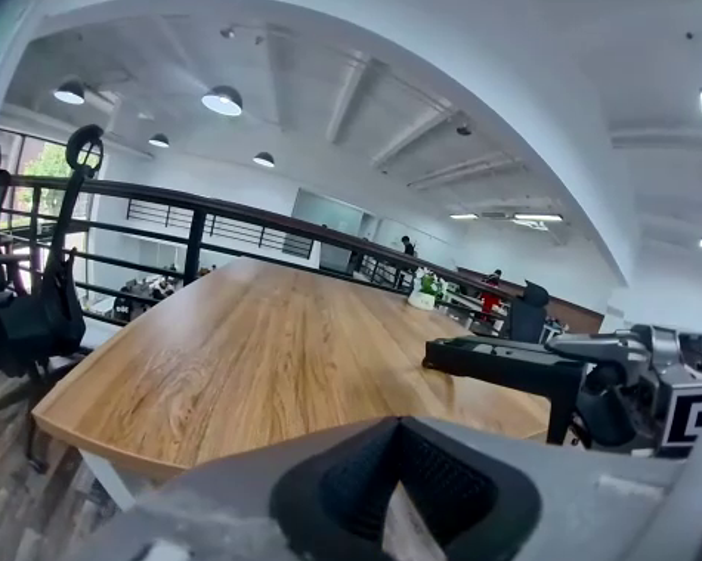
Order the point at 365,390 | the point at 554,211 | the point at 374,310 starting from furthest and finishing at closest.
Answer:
the point at 554,211 > the point at 374,310 > the point at 365,390

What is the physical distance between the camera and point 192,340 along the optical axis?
13.07 inches

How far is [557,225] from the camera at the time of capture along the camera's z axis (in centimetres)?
375.5

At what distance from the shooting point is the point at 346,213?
6.118 metres

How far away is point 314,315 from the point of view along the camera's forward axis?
601 mm

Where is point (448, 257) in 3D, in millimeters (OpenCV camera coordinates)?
(2660, -670, 5761)

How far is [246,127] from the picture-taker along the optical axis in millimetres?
4750

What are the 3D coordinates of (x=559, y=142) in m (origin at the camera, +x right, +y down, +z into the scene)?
(1.888, -1.394, 1.402)

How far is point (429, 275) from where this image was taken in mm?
1044

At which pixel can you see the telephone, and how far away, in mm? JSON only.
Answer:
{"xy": [504, 359], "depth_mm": 197}

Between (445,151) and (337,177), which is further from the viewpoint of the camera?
(337,177)

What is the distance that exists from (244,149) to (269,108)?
3.842 feet

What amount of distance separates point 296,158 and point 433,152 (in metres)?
3.253

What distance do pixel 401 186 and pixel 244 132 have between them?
13.833 feet

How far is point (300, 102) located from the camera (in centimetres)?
391.0

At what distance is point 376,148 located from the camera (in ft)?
16.323

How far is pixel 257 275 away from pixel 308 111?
4.918m

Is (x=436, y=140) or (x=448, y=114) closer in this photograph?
(x=448, y=114)
